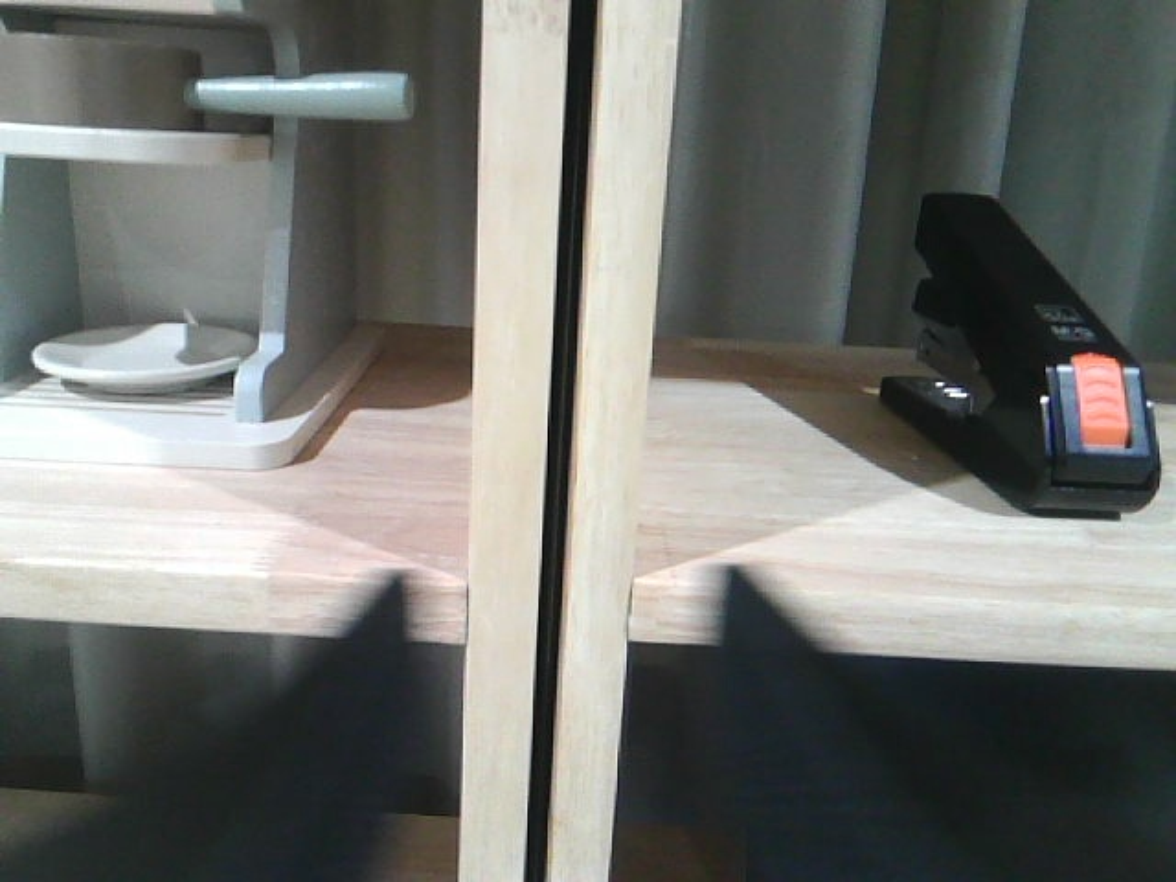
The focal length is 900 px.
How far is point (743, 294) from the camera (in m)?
0.609
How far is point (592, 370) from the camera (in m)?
0.204
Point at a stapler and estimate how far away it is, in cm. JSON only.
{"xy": [1039, 405], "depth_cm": 30.7}
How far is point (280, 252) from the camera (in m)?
0.391
